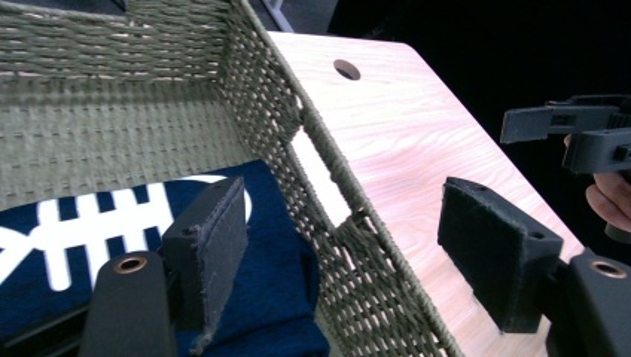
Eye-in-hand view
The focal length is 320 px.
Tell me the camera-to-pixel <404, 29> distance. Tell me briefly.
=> Measured from the camera, pixel <404, 29> is 145.8 centimeters away.
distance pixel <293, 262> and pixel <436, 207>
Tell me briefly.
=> Pixel <293, 262> and pixel <436, 207> sit about 25.4 centimeters from each other.
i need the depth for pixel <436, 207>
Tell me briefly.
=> Pixel <436, 207> lies at roughly 42.3 centimeters from the camera.
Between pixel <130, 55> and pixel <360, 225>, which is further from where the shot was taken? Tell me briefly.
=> For pixel <360, 225> versus pixel <130, 55>, the deeper object is pixel <130, 55>.
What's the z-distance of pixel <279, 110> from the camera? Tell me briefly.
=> The range from the camera to pixel <279, 110> is 26.6 centimeters.
